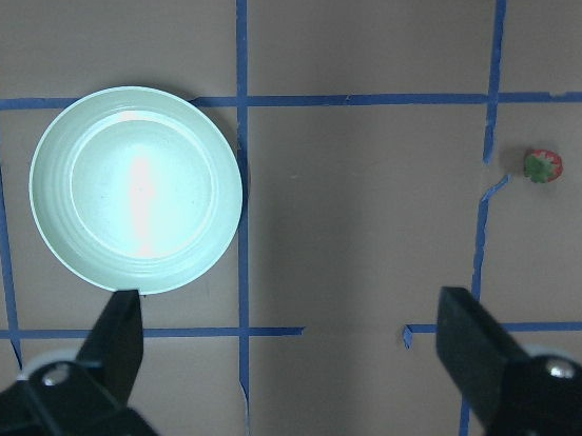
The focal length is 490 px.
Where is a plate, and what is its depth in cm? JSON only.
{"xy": [135, 187], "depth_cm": 47.6}
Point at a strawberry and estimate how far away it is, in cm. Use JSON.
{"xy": [543, 166], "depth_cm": 45.6}
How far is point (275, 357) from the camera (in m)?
0.519
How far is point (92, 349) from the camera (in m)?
0.112
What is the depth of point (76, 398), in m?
0.090
